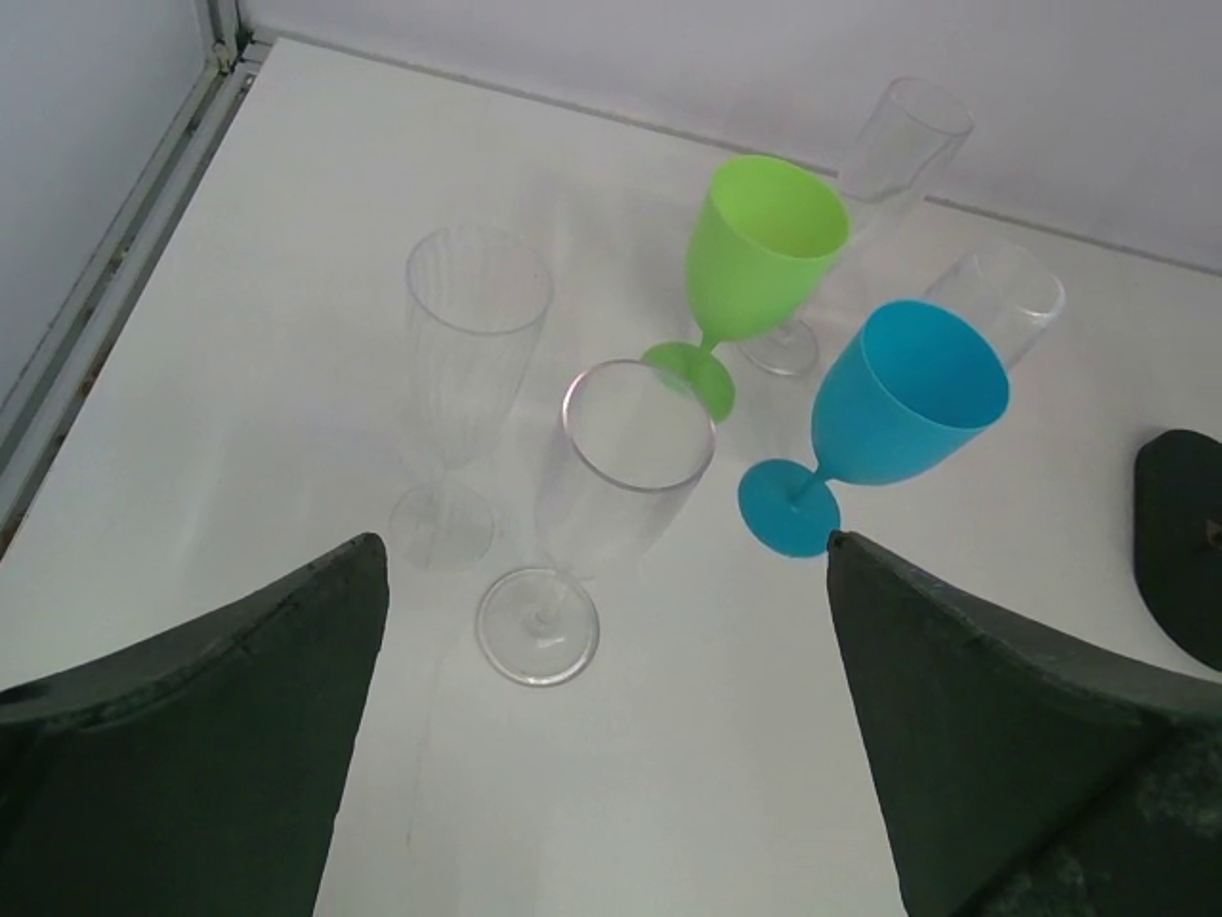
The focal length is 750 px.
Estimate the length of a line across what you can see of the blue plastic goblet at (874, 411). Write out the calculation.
Physical size: about 18.3 cm
Endpoints: (740, 513), (978, 334)
Size in pixels = sqrt((978 - 740)^2 + (513 - 334)^2) = 298 px
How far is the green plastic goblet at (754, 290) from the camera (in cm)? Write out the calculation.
Physical size: about 7.1 cm
Endpoints: (690, 245), (791, 315)
Size in pixels = sqrt((791 - 690)^2 + (315 - 245)^2) = 123 px
Depth = focal length * physical size / size in pixels = 750 * 7.1 / 123 = 43.3 cm
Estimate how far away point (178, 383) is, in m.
0.447
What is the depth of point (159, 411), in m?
0.434
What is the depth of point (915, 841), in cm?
10.8
